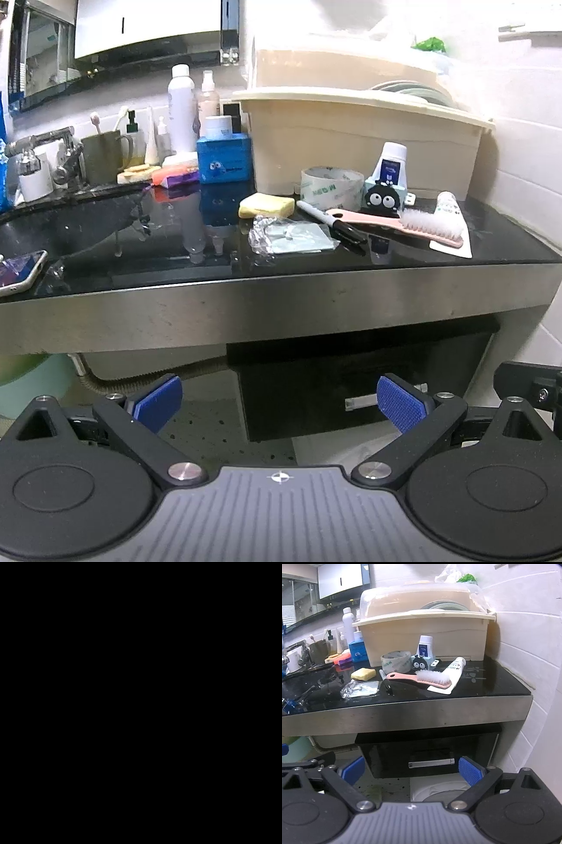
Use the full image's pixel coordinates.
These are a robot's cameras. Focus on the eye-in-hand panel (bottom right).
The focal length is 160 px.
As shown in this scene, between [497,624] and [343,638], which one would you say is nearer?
[497,624]

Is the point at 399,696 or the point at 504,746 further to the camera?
the point at 504,746

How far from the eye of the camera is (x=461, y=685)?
0.344 meters

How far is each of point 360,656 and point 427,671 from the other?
0.338 meters

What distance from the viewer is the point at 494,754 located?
536 millimetres

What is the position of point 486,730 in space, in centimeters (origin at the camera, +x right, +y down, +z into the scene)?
(20.1, 8.0, 46.3)

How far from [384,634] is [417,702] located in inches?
10.14

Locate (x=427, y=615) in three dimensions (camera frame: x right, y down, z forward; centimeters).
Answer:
(1.6, -23.4, 37.8)

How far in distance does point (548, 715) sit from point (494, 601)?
1.276ft

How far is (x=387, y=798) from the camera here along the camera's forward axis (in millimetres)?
851

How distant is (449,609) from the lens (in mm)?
385

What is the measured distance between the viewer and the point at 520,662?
35.4 cm

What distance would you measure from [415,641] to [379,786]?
901 millimetres

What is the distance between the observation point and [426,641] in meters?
0.392

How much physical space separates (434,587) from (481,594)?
0.178m

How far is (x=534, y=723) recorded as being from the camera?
0.313 metres

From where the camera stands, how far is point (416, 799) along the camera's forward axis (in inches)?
23.48

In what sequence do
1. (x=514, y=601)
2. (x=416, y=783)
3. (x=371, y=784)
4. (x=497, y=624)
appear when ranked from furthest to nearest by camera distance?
1. (x=371, y=784)
2. (x=416, y=783)
3. (x=497, y=624)
4. (x=514, y=601)

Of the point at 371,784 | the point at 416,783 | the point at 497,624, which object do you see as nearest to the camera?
the point at 497,624

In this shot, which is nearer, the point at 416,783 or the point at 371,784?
the point at 416,783

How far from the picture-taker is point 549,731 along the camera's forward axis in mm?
256

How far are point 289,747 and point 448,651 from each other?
81.4cm

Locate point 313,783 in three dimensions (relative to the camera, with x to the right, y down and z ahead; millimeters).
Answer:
(-62, 44, 68)
